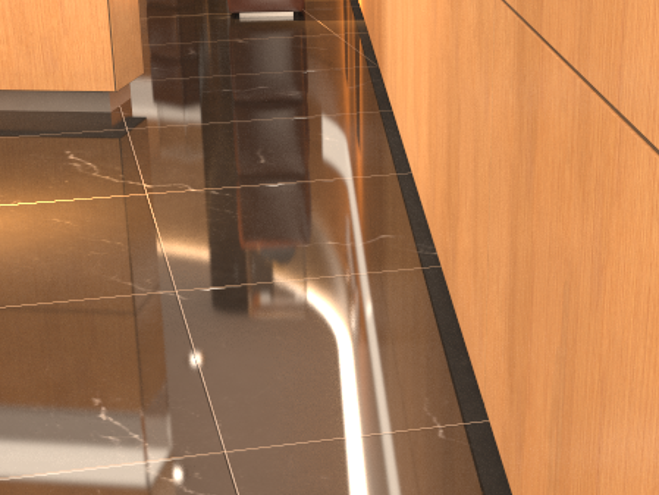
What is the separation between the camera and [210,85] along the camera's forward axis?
248 inches

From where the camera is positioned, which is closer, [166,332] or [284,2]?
[166,332]

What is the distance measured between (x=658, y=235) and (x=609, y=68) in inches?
11.0

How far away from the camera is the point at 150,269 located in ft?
12.5

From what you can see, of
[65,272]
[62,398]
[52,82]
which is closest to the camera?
[62,398]

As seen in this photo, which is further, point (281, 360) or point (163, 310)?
point (163, 310)

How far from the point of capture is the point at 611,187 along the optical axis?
4.99 ft

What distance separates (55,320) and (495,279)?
1.44 metres

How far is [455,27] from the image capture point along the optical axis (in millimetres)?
3037

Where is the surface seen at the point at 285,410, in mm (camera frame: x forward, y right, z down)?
(2905, -99, 366)

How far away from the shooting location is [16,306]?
3.56 meters

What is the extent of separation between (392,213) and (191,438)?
5.50ft

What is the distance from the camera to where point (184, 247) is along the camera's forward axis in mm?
4010

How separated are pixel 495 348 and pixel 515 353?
0.82 ft

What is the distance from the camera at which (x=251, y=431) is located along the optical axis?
111 inches

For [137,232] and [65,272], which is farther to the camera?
[137,232]

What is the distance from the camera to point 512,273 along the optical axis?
2.26m

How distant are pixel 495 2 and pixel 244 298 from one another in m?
1.42

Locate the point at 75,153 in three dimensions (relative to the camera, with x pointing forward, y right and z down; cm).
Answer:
(514, -99, -36)

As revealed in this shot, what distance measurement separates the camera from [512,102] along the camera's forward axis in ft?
7.31

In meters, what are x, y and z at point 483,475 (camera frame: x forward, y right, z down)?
(2.60, 0.31, 0.46)

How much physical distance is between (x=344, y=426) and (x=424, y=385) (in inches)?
11.0

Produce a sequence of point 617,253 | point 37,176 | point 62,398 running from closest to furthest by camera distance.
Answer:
point 617,253
point 62,398
point 37,176
